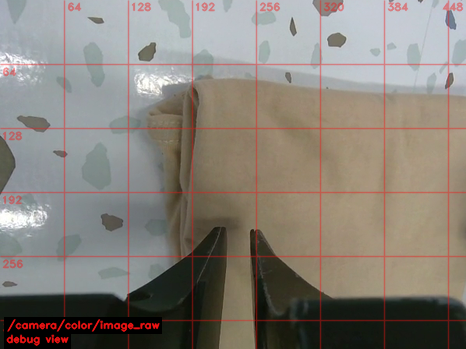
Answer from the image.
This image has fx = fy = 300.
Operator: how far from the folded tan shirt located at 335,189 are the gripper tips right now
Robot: 7.3 centimetres
